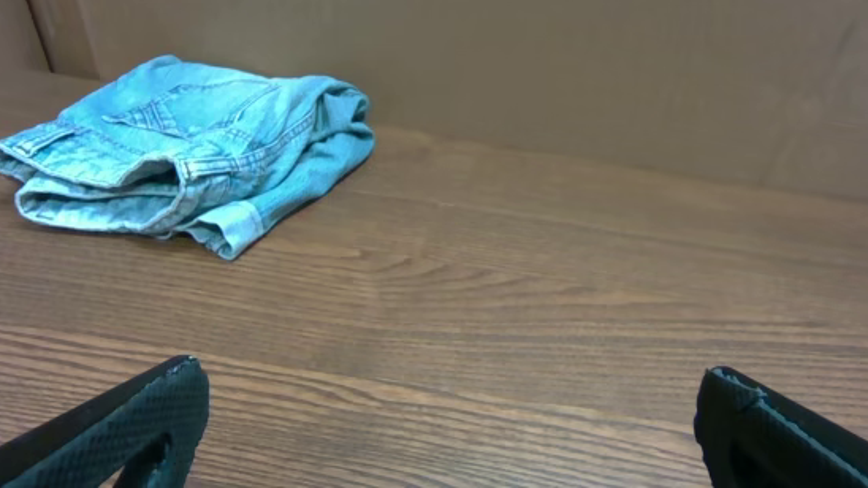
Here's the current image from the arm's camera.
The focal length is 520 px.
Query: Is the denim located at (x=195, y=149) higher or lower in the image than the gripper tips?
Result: higher
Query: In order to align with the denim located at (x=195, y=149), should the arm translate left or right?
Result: left
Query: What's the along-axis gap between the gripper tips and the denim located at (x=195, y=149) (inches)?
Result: 10.5 in
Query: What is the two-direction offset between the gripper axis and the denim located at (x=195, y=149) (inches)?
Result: 7.2 in left, 2.0 in down
